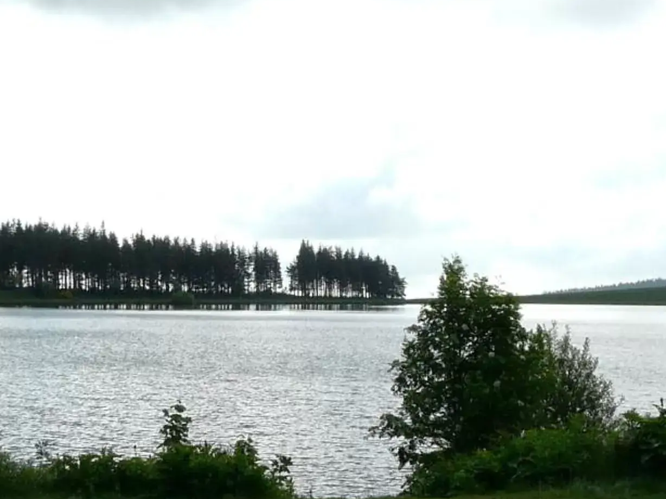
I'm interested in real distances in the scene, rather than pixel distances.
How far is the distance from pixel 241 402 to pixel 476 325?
18751 mm

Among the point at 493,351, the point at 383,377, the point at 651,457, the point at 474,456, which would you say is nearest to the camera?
the point at 651,457

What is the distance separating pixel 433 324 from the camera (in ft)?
88.8

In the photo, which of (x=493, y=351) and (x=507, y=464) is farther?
(x=493, y=351)

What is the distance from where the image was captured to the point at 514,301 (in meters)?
27.0

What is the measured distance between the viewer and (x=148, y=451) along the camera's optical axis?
30.3m

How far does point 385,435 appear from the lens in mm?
29805

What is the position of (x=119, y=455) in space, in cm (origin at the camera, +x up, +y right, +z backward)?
(-569, -588, -2928)

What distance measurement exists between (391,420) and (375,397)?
63.0 feet

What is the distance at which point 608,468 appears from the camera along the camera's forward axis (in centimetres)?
1720

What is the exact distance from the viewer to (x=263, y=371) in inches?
2323

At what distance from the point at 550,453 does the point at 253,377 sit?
3782 cm

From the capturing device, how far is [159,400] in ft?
145

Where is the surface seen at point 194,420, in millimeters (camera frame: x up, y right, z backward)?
(-6095, -4917, -37869)

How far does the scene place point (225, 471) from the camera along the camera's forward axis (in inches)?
745

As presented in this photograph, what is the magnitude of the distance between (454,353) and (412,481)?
5.75m

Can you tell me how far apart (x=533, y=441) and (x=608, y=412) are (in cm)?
1396

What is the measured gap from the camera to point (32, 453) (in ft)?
99.7

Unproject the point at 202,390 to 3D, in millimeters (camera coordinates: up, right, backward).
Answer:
(-6455, -5930, -48557)

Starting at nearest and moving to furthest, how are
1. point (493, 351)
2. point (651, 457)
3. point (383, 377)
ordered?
point (651, 457), point (493, 351), point (383, 377)

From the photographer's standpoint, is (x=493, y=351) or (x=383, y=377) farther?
(x=383, y=377)

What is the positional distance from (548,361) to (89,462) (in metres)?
12.7

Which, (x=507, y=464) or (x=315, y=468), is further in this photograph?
(x=315, y=468)
